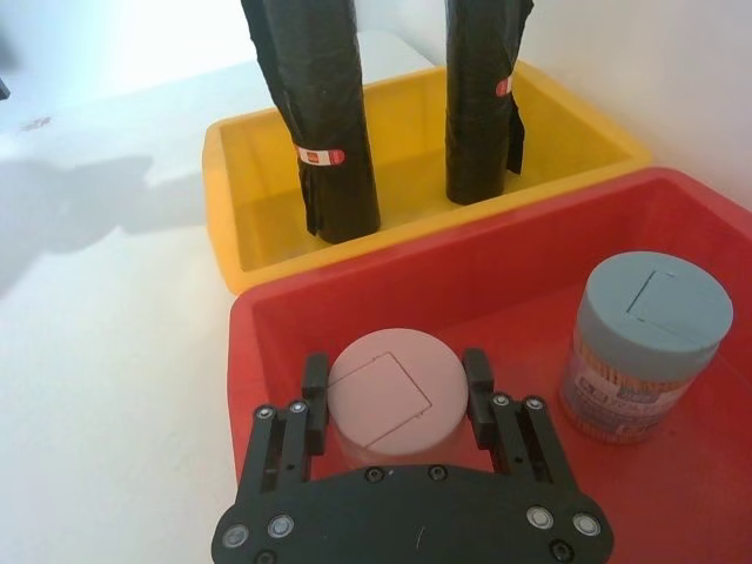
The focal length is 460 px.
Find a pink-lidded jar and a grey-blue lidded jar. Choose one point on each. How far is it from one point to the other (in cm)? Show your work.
Pink-lidded jar: pixel (388, 405), depth ≈ 15.8 cm
Grey-blue lidded jar: pixel (646, 322), depth ≈ 16.2 cm
Offset in the image plane ≈ 9.6 cm
Depth offset = 16.2 − 15.8 = 0.4 cm
Straight-line distance = √(offset in the image plane² + depth offset²) = √(9.6² + 0.4²) = 9.6 cm
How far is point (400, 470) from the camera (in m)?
0.11
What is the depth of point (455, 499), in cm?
10.6
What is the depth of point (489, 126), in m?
0.29
